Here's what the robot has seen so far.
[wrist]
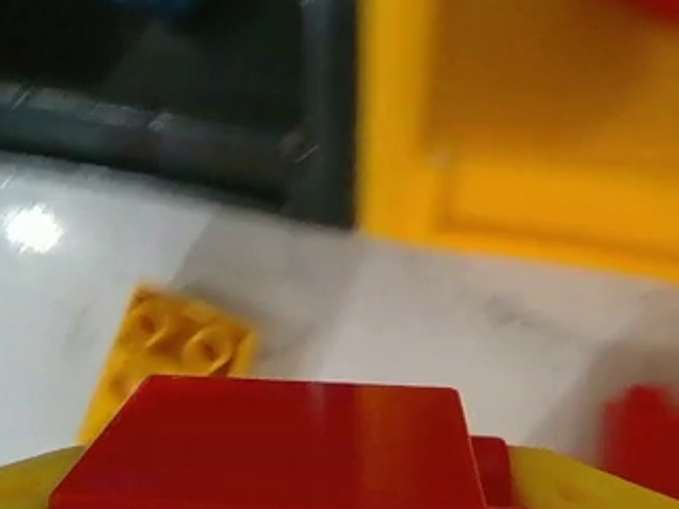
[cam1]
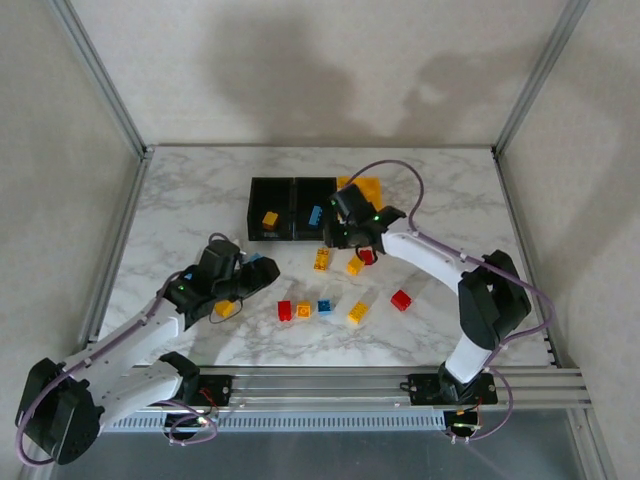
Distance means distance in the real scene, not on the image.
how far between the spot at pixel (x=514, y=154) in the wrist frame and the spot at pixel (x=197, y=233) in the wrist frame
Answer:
3.6 inches
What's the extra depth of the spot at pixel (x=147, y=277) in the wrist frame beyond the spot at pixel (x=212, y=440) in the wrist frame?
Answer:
5.4 inches
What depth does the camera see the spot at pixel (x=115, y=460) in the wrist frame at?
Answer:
3.0 inches
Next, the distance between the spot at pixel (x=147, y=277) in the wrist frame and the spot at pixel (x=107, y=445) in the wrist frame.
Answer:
5.6 inches
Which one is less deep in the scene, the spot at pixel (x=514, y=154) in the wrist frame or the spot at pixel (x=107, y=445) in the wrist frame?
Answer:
the spot at pixel (x=107, y=445) in the wrist frame
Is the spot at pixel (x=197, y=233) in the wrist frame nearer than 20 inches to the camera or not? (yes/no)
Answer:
yes
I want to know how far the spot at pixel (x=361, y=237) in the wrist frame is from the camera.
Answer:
8.2 inches
